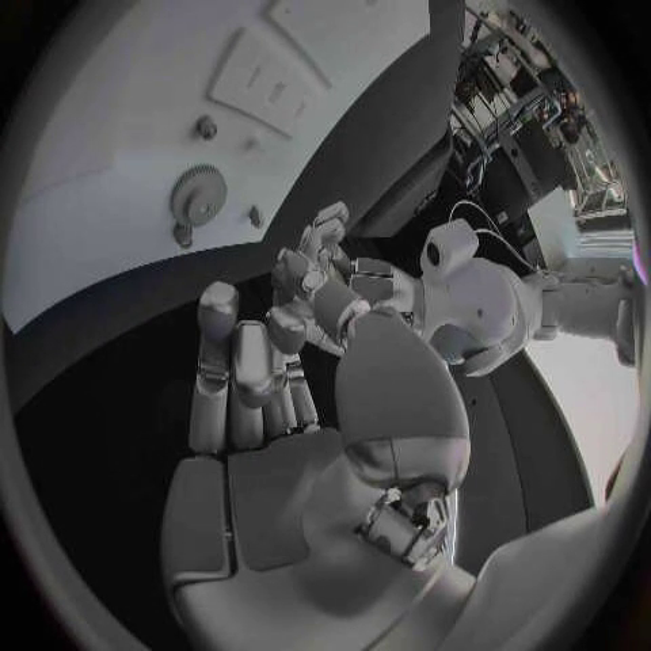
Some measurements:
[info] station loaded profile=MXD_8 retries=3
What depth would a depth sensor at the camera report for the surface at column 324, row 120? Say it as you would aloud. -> eighteen centimetres
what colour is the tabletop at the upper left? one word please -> white
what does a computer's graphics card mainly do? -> renders images for the display
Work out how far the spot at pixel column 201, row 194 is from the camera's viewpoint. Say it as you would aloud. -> fourteen centimetres
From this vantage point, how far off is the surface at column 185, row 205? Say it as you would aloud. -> fourteen centimetres
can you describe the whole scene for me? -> it's a fisheye view from a robot's wrist, with a big pale robotic hand in the foreground and another robot hand and arm beyond it. at the upper left there's a light table with a gear-like disc, a few small parts and some flat rectangular pieces on it. the background at the upper right is cluttered with metal frames and equipment.
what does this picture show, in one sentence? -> two robotic hands near a light table that has a round ridged part and a few other small pieces on it, seen through a fisheye lens.
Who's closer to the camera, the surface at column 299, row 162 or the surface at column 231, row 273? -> the surface at column 299, row 162
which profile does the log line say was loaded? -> the log line says the profile was MXD_8.
